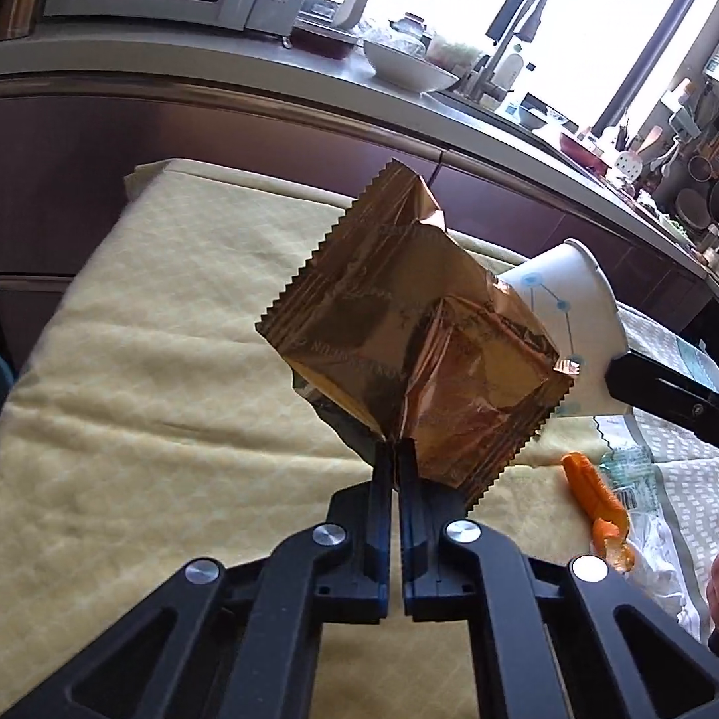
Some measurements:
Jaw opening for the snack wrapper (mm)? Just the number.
53
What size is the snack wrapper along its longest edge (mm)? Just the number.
81
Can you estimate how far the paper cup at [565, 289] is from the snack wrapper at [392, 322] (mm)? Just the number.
88
